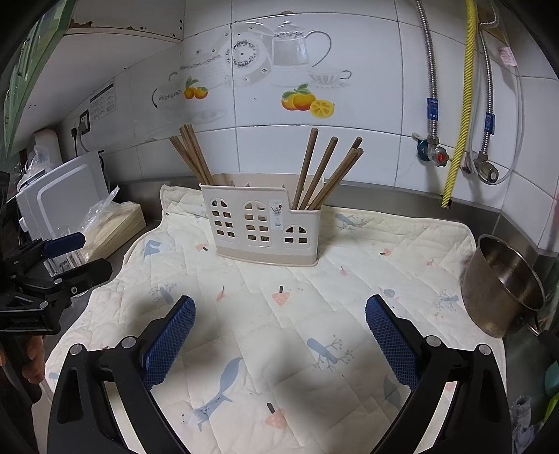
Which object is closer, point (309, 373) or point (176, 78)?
point (309, 373)

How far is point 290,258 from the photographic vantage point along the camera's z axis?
0.364m

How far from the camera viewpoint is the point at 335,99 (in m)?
0.327

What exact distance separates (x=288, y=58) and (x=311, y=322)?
0.448m

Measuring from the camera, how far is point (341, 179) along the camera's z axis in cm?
24.9

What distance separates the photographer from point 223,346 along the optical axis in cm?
24.1

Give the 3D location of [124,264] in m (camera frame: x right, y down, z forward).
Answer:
(-0.325, 0.058, 0.368)

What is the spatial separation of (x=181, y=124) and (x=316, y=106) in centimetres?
30.9

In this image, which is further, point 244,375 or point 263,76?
point 263,76

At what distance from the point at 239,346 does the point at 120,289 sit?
10.14 inches

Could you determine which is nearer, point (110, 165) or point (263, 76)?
point (263, 76)

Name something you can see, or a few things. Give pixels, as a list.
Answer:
- steel bowl (503, 283)

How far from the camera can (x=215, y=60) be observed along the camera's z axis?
32.1 centimetres

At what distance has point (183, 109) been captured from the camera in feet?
1.300

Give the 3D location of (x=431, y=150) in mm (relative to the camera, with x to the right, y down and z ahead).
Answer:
(260, -149, 277)

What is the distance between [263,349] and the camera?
0.238 meters

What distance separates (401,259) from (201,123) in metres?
0.506

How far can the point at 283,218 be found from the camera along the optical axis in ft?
1.056
